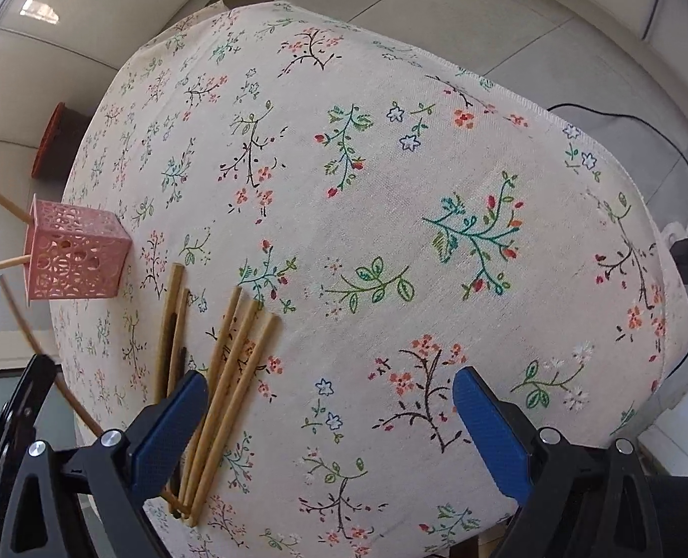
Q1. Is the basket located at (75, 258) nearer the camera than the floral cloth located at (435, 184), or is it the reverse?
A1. The floral cloth is closer to the camera.

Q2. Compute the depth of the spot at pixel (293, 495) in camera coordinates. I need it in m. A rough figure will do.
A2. Its depth is about 0.15 meters.

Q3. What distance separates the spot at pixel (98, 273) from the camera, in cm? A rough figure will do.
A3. The spot at pixel (98, 273) sits about 22 centimeters away.

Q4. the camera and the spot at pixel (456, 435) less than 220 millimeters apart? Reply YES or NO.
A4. YES

